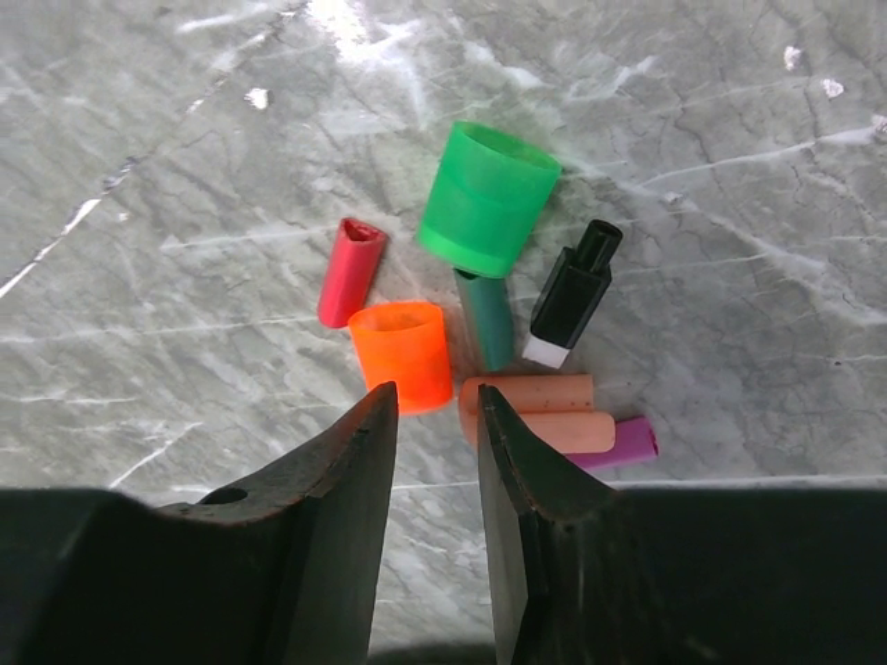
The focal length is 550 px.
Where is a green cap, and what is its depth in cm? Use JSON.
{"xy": [494, 183], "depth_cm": 12.3}
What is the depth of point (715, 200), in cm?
13.0
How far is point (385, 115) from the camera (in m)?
0.133
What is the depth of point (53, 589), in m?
0.031
